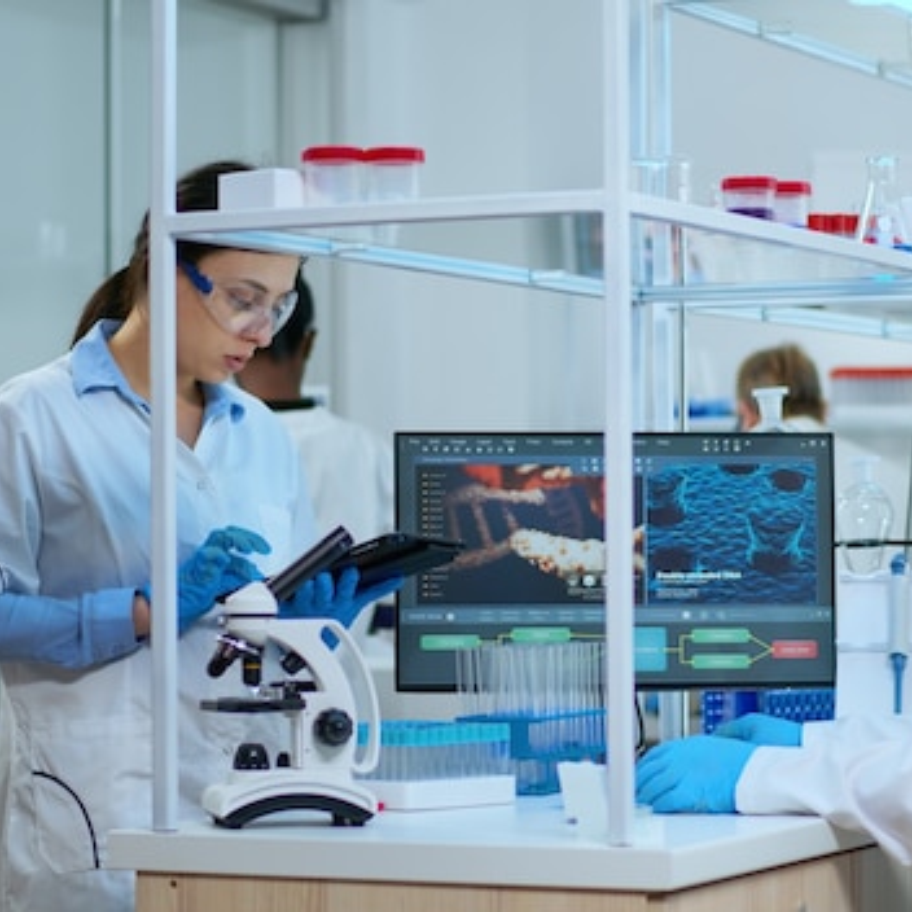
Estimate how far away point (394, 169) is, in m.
2.37
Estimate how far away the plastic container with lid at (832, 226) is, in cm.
290.2
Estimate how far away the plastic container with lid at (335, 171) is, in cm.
236.9
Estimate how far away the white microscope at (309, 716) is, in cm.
233.8
